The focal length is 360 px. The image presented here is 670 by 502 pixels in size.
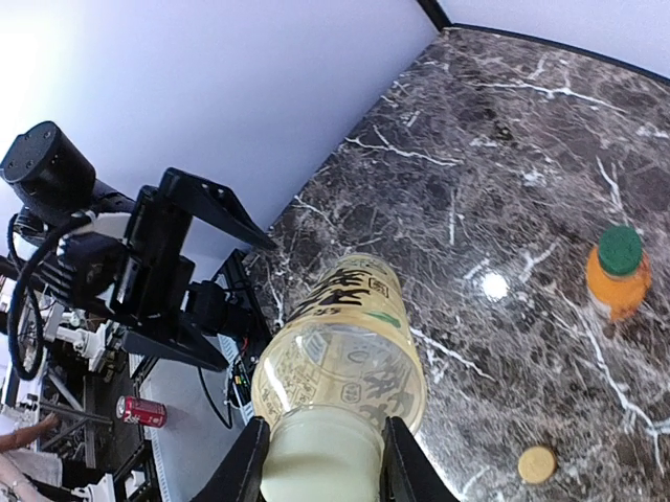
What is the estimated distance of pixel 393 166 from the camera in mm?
589

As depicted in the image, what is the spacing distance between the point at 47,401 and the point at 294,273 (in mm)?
3459

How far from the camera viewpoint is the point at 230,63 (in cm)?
58.4

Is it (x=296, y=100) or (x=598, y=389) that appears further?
(x=296, y=100)

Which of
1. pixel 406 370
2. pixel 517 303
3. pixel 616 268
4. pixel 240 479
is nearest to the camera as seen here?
pixel 240 479

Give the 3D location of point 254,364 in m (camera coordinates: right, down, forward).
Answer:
(-0.124, 0.198, 0.604)

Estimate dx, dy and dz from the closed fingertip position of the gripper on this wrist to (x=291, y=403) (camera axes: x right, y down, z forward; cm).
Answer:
(-1.1, -0.6, 0.9)

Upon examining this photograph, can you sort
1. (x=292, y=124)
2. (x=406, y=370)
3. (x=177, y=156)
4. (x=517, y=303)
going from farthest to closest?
(x=292, y=124) → (x=177, y=156) → (x=517, y=303) → (x=406, y=370)

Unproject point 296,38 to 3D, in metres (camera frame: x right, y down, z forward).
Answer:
(-0.054, -0.409, 0.602)

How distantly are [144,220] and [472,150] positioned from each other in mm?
450

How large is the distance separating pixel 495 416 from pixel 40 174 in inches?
18.40

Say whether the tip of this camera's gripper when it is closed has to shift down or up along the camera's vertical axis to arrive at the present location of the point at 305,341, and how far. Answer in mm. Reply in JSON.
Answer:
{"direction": "up", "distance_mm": 23}

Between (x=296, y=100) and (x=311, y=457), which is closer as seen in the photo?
(x=311, y=457)

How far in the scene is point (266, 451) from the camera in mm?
82

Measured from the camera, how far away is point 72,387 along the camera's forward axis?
2928 millimetres

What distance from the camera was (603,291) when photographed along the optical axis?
9.50 inches

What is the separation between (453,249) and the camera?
17.69 inches

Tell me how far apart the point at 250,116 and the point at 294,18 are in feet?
0.699

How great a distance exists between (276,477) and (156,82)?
660mm

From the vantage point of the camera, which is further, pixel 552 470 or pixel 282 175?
pixel 282 175

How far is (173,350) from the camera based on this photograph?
0.230 m

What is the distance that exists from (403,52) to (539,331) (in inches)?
25.34

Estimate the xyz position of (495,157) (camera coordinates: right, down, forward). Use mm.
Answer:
(241, -133, 455)

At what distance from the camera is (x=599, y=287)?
245mm

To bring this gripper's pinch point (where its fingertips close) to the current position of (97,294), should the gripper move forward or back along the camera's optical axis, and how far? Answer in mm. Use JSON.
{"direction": "forward", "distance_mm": 84}

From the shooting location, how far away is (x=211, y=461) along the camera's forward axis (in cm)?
58.5

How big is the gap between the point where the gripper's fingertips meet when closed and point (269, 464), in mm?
23
